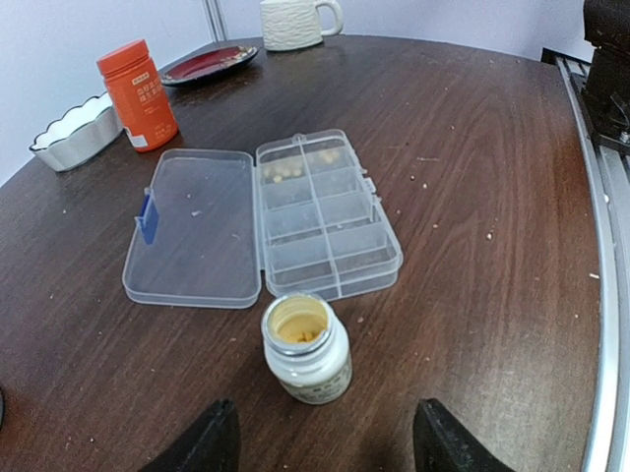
> Please report the left/right offset of the small white-capped plastic bottle at 293,317 from the gripper. Report lengths in inches.
Left by 0.4 inches.
> Gripper needs to face the scalloped bowl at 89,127. What's the shift across and up/down?
A) right by 10.4 inches, then up by 3.4 inches B) left by 10.4 inches, then up by 3.4 inches C) right by 10.4 inches, then down by 3.4 inches D) left by 10.4 inches, then down by 3.4 inches
B) left by 10.4 inches, then up by 3.4 inches
> Report fingertip-to-orange bottle at 128,69 range.
A) 5.6 inches B) 2.6 inches C) 1.2 inches D) 12.1 inches
D) 12.1 inches
> What is the vertical displacement of the small white-capped plastic bottle at 293,317 from the gripper axis in the end effector's frame?
A) down by 0.9 inches B) up by 0.9 inches
B) up by 0.9 inches
